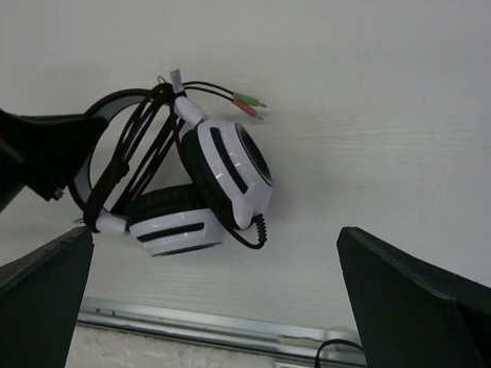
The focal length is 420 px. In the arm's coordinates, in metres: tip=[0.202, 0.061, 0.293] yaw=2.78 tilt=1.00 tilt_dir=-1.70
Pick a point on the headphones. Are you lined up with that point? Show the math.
Headphones: at (182, 218)
Spot straight below the gripper: (313, 221)
Gap right in the picture ≈ -0.090 m
Gap up in the picture ≈ 0.006 m
Picture right, in the arm's axes = (cos(yaw), sin(yaw)) = (cos(2.78), sin(2.78)) = (-0.935, 0.354)
Picture up, in the arm's axes = (-sin(yaw), cos(yaw)) = (-0.354, -0.935)
Move = gap right × picture right + gap up × picture up = -0.090 × (-0.935, 0.354) + 0.006 × (-0.354, -0.935) = (0.082, -0.037) m
Target = tip + move = (0.202, 0.061) + (0.082, -0.037) = (0.284, 0.024) m
Length of the move = √(0.082² + (-0.037)²) = 0.090 m
Lined up (within 0.02 m)? 0.090 ≥ 0.02, so no
